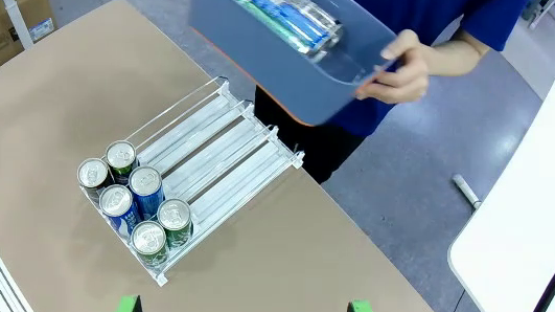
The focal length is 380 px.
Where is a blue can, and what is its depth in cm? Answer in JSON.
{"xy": [144, 180], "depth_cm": 50.5}
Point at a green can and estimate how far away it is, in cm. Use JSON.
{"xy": [174, 214], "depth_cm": 56.0}
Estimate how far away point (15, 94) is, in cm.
75.7
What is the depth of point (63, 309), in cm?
62.0
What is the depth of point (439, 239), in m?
1.782
